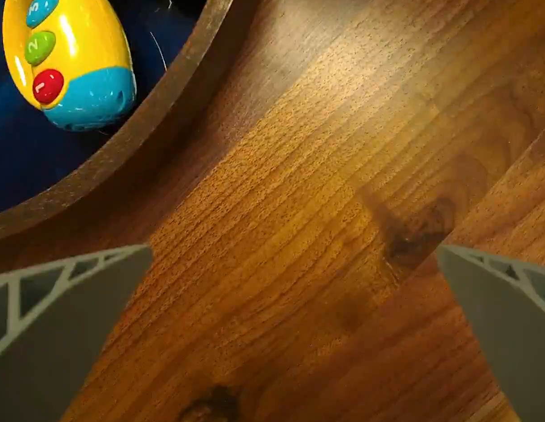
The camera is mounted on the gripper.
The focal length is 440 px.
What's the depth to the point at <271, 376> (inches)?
10 in
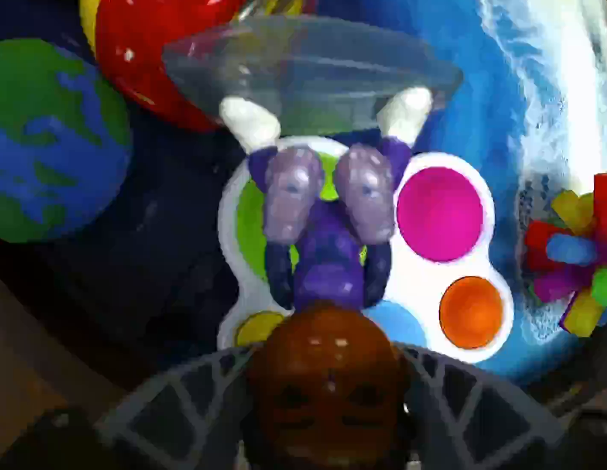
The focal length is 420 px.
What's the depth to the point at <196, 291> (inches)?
7 in
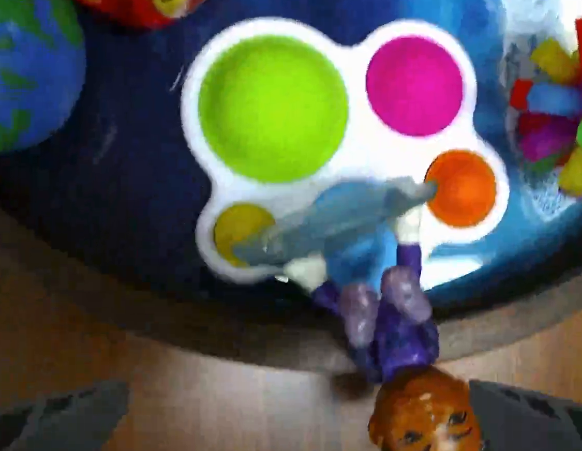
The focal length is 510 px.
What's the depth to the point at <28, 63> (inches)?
6 in
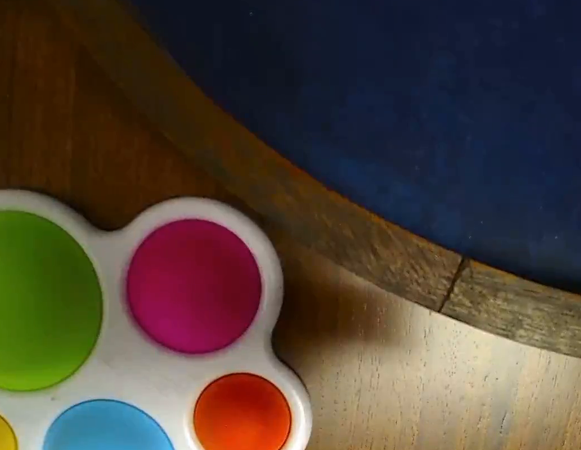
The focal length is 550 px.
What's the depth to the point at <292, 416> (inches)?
7 in
